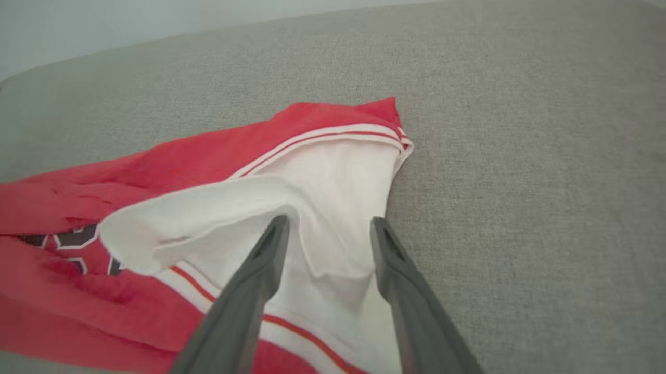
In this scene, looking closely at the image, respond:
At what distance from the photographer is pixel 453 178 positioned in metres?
0.151

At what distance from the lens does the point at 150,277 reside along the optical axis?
0.144 metres

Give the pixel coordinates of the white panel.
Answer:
[333,182]

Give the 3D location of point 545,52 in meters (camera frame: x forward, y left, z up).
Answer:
(0.190, -0.164, 0.121)

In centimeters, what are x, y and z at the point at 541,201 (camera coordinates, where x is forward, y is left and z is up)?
(13.8, -11.4, 0.4)

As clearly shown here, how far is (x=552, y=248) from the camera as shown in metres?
0.128

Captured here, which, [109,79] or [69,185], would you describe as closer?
[69,185]

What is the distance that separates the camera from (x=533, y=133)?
6.20 inches

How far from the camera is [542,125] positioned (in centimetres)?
15.9

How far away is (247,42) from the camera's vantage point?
0.885 feet

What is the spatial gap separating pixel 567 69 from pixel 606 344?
0.607 ft

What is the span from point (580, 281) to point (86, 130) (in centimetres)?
40.8

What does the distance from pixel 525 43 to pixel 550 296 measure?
197mm

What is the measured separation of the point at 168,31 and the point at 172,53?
292mm

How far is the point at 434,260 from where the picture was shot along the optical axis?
0.439 feet

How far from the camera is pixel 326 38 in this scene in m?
0.240

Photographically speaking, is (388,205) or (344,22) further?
(344,22)

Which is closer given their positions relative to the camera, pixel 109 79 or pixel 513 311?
pixel 513 311
